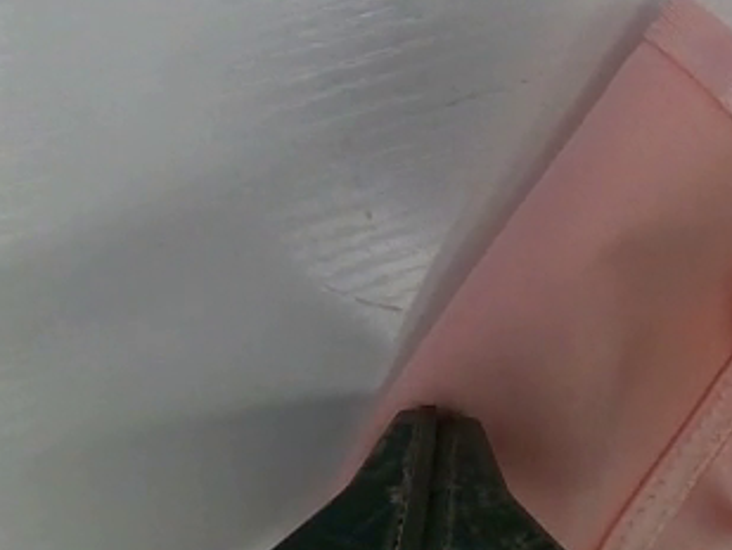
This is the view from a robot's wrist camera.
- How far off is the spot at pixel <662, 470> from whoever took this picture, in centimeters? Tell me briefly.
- The z-distance from the camera to the spot at pixel <662, 470> is 15.6 cm.
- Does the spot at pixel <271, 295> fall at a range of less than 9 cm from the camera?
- no
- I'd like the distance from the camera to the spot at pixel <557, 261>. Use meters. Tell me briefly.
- The distance from the camera to the spot at pixel <557, 261> is 0.143 m.
